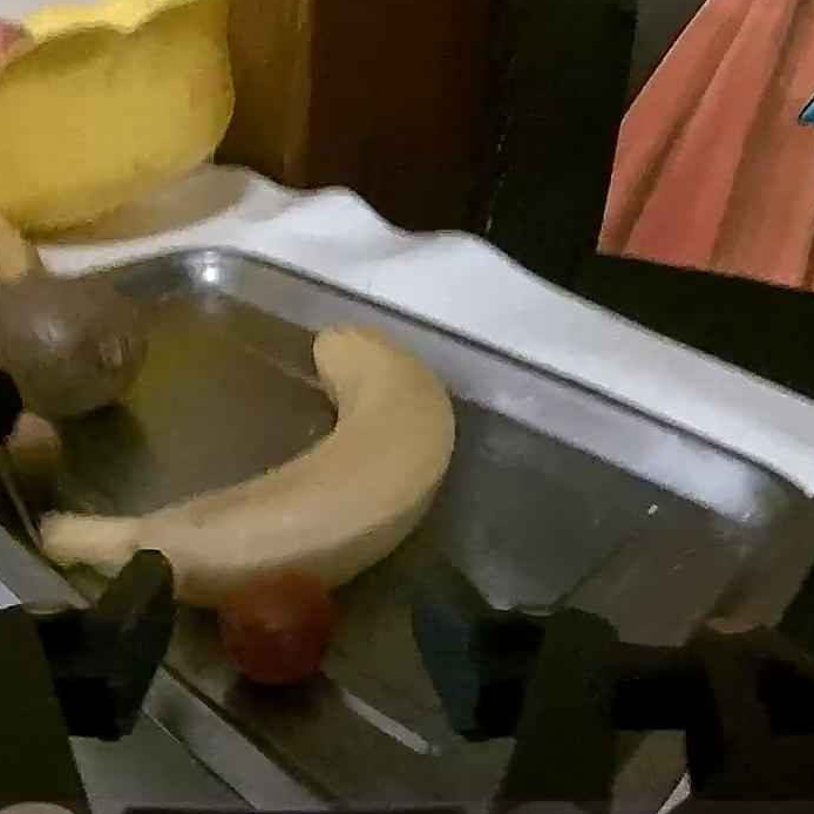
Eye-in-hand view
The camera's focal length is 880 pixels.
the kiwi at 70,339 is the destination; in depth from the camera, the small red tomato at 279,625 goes farther
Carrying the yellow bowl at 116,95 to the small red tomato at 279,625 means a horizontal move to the right in the frame.
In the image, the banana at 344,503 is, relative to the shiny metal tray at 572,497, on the left.
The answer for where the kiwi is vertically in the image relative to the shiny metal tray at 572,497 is up.
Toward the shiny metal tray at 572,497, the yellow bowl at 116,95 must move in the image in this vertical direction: down.
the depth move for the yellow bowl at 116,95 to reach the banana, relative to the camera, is closer
